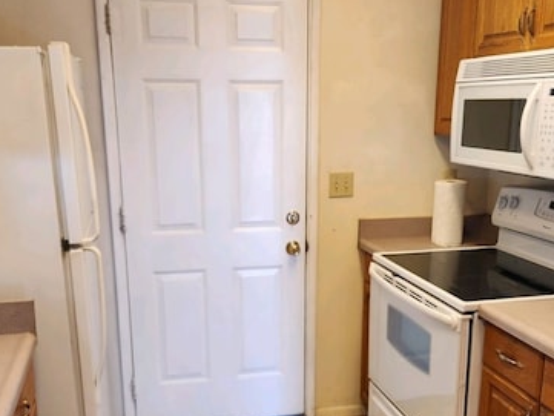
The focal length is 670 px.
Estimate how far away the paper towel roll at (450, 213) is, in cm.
292.4
